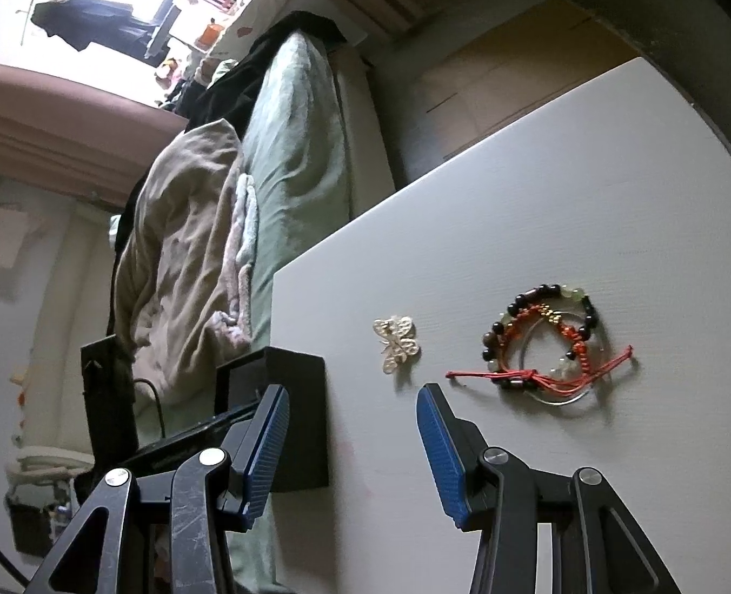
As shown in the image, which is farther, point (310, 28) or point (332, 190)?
point (310, 28)

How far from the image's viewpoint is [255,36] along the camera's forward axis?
1111mm

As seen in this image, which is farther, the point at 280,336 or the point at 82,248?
the point at 82,248

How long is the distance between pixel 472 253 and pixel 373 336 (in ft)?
0.32

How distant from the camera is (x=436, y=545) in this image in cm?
16.3

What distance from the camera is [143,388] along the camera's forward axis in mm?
611

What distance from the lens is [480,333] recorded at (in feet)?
0.63

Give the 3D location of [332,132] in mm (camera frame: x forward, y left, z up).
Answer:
(680, 71, 370)

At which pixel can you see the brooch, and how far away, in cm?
(397,342), 23.0 cm

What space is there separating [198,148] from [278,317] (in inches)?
18.54

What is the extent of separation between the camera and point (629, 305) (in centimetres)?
13.0

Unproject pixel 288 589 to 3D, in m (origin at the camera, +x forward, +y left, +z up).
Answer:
(0.229, 0.072, -0.291)

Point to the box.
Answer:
(296,415)

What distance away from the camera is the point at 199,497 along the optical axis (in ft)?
0.19

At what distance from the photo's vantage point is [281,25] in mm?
824

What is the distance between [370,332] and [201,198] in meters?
0.48

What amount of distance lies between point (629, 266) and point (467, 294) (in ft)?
0.34

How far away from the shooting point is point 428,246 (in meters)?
0.24

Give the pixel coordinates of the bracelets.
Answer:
(546, 348)

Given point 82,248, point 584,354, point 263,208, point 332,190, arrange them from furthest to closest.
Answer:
1. point 82,248
2. point 332,190
3. point 263,208
4. point 584,354
